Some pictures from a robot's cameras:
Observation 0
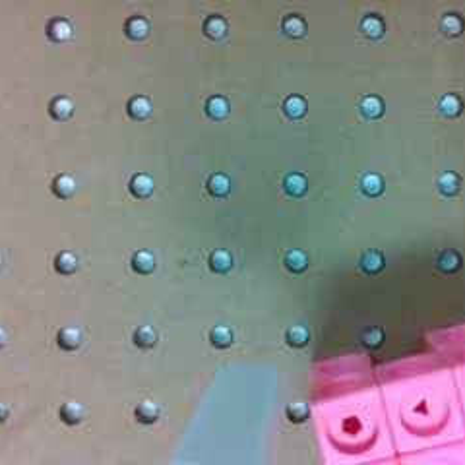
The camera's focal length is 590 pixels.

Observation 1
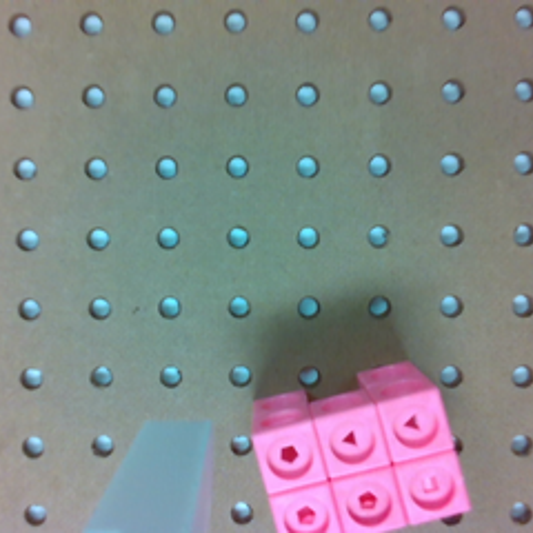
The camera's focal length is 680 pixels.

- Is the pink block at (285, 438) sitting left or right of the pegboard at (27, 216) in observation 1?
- right
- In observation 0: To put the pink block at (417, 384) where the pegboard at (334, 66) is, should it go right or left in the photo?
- left
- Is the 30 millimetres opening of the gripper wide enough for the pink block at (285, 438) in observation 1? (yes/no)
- yes
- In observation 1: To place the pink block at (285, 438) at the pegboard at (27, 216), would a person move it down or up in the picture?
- up
